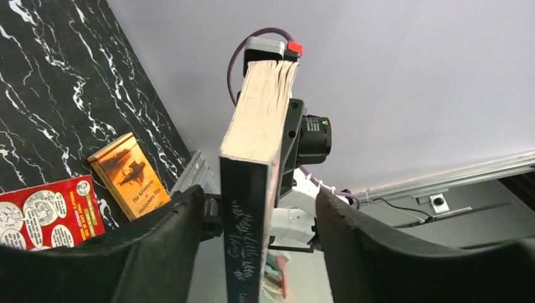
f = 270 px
The gripper is over the dark blue patterned book at <250, 154> and must go to the red book at <50, 219>. Which way across the image should it move, left or right?
A) right
B) left
B) left
Would a camera move just long enough to touch the dark blue patterned book at <250, 154> be too short to touch the orange book at <119, 163>?
A) no
B) yes
B) yes
To move the orange book at <119, 163> closer to the middle of the picture, which way would it have to go, left or right?
A) right
B) left
A) right
To slide the dark blue patterned book at <250, 154> away from the orange book at <119, 163>, which way should I push it, left or right, from the camera's view?
A) left
B) right
B) right
Does a band rising from the image's bottom edge touch the red book at <50, 219> before it touches the dark blue patterned book at <250, 154>?
A) no
B) yes
B) yes
Suppose one were moved onto the camera's line of sight to the other, both keeping their distances. Which of the dark blue patterned book at <250, 154> or the red book at <50, 219> would be blocked?
A) the red book
B) the dark blue patterned book
A) the red book
